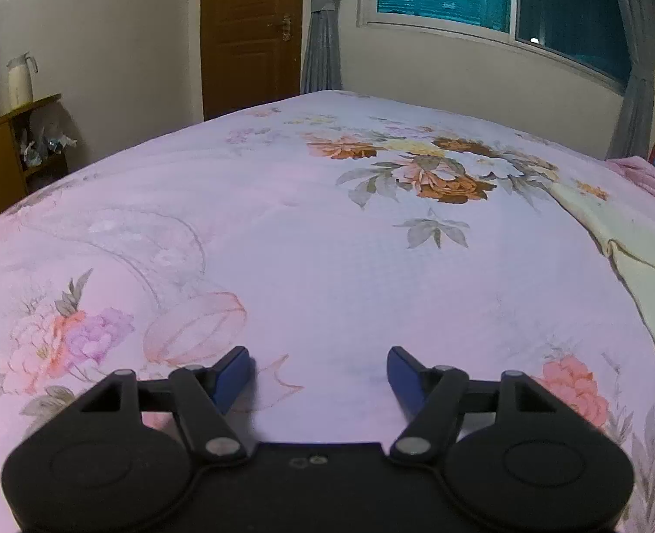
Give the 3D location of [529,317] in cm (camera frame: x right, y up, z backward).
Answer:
(12.6, -3.0, -17.0)

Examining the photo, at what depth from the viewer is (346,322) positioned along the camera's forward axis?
0.166m

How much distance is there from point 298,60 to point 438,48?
2.739 feet

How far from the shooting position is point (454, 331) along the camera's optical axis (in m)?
0.161

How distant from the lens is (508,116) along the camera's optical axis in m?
1.390

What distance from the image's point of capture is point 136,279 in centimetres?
18.9

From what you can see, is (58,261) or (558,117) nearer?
(58,261)

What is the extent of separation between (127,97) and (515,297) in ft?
7.484

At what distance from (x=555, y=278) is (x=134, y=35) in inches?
93.69

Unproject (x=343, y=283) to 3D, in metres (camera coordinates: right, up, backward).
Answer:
(0.010, -0.010, -0.192)

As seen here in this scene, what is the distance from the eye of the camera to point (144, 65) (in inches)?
62.11

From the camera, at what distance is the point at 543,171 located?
0.457m

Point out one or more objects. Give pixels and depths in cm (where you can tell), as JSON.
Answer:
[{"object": "folded pink blanket", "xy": [644, 174]}, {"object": "pale cream-yellow garment", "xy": [631, 252]}, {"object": "wooden shelf", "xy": [20, 148]}, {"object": "pink floral bedspread", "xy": [310, 252], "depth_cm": 21.8}]

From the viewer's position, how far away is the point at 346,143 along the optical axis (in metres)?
0.451

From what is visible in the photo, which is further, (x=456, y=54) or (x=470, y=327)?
(x=456, y=54)

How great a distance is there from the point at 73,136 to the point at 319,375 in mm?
2074

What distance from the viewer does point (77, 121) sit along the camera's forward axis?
1321 mm

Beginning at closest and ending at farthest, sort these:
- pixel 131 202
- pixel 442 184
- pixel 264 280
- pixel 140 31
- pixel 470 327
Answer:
pixel 470 327 < pixel 264 280 < pixel 131 202 < pixel 442 184 < pixel 140 31
